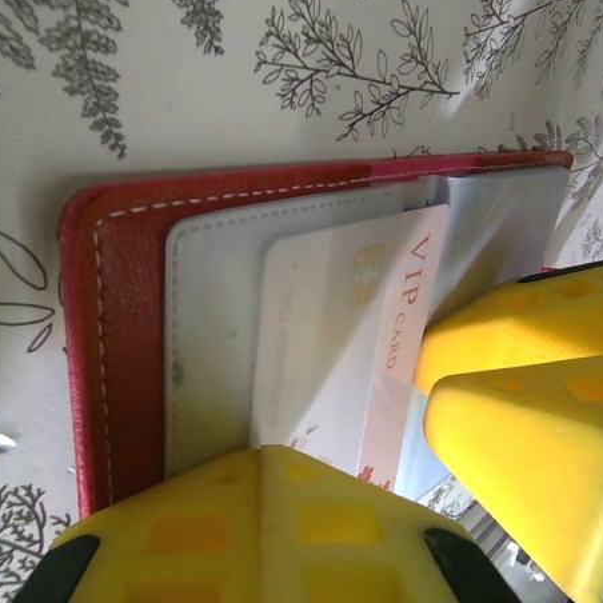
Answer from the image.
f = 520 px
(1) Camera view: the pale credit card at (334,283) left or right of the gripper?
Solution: right
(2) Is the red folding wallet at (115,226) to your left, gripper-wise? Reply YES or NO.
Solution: YES.
